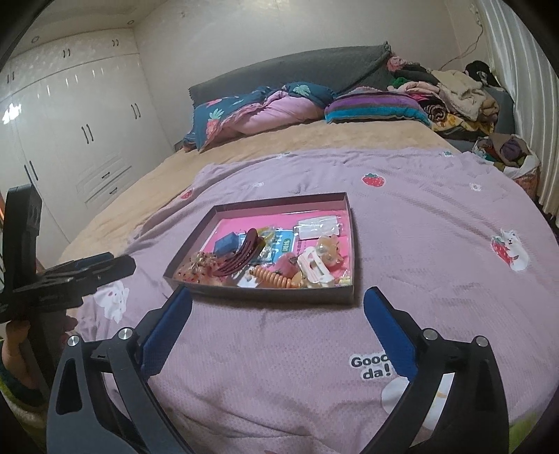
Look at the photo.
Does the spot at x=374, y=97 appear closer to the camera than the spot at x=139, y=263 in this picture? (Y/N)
N.
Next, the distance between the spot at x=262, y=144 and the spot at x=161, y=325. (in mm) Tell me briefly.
roughly 1092mm
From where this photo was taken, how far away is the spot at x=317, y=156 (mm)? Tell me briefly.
676mm or so.
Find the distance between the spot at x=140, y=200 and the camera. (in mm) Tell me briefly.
Approximately 892mm.
